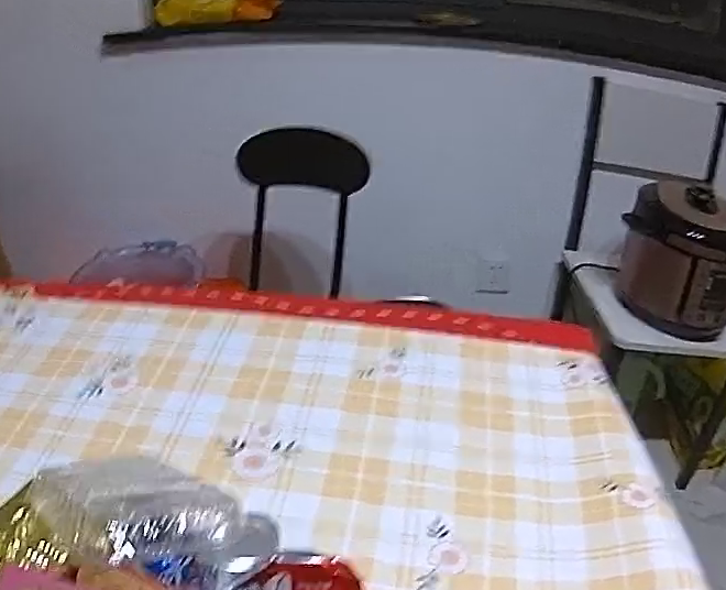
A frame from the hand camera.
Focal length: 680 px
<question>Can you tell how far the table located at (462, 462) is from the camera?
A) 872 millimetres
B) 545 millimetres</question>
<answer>B</answer>
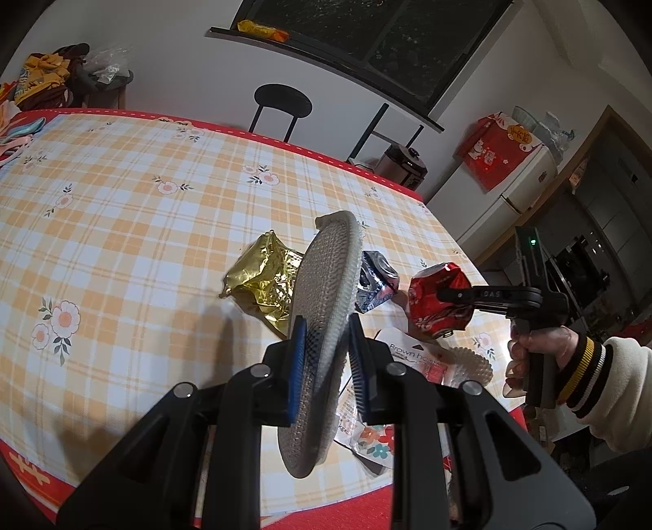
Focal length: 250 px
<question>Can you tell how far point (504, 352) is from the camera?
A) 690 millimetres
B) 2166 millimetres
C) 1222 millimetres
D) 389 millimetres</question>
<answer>D</answer>
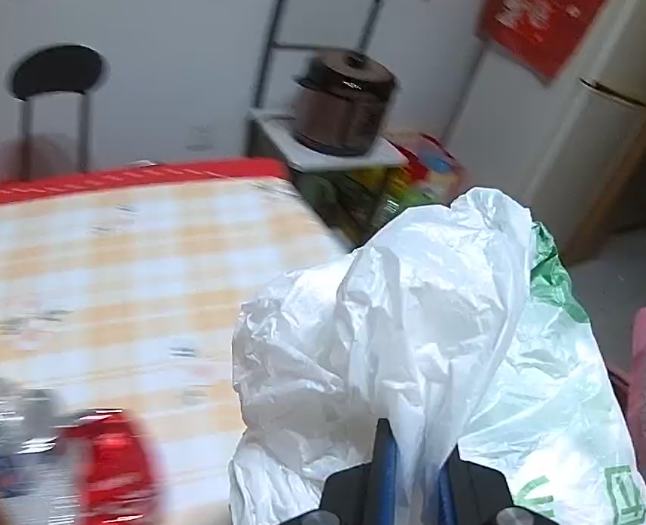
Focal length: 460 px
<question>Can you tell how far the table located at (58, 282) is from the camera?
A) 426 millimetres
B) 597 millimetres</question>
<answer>A</answer>
